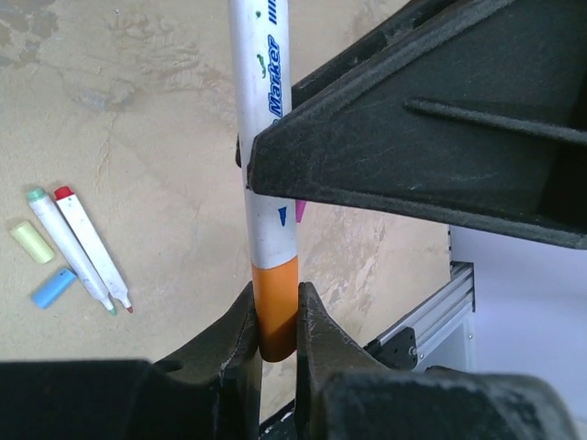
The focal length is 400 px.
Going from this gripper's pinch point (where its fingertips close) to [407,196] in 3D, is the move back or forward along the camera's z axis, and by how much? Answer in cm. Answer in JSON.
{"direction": "back", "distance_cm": 6.0}

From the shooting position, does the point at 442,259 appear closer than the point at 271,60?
No

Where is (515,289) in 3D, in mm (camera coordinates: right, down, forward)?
(380, 118, 657)

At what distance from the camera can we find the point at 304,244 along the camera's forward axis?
450 mm

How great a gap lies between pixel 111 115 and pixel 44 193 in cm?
7.7

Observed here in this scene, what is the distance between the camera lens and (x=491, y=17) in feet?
0.26

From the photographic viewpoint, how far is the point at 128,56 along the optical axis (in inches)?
12.28

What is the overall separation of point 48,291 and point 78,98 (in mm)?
142

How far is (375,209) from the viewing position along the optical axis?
8.8 cm

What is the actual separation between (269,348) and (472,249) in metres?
0.68

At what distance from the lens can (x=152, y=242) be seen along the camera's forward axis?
0.34 m

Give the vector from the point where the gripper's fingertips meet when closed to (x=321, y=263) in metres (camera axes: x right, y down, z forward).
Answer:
(0.037, 0.027, 0.323)

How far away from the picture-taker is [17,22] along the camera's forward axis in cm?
26.7

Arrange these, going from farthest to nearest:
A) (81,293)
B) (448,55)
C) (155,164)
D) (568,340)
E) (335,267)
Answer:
(568,340), (335,267), (155,164), (81,293), (448,55)

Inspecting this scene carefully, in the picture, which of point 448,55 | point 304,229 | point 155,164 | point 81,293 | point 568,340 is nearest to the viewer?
point 448,55

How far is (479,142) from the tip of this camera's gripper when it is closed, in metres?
0.09

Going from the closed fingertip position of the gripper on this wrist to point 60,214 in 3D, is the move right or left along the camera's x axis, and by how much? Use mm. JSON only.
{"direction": "left", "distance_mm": 164}

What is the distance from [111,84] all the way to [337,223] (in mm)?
282

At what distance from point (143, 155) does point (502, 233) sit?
0.976ft

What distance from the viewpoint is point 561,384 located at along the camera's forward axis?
64.1 cm

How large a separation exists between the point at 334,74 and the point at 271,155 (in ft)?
0.13

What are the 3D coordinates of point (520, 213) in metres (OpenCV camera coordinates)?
(0.056, -0.002, 0.095)

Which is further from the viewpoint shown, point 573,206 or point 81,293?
point 81,293

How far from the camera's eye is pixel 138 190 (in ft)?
1.07

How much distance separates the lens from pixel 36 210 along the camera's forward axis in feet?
0.91

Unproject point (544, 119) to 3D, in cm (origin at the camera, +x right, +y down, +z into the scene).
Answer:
(5.8, -2.3, 8.9)

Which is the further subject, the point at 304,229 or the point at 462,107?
the point at 304,229
